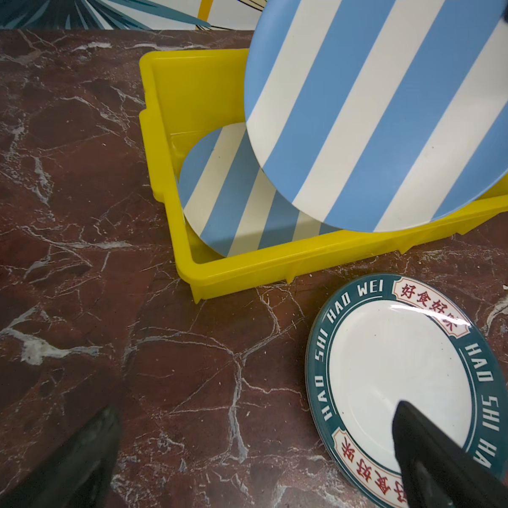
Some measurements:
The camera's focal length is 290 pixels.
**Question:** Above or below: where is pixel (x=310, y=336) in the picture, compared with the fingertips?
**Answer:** above

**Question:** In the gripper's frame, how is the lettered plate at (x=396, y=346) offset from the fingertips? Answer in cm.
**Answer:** right: 15.4 cm; down: 13.3 cm; forward: 16.8 cm

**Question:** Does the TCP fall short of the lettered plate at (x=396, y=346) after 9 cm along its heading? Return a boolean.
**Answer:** true

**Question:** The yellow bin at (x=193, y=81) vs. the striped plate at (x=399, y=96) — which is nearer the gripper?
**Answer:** the striped plate

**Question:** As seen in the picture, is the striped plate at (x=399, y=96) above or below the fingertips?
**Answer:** above

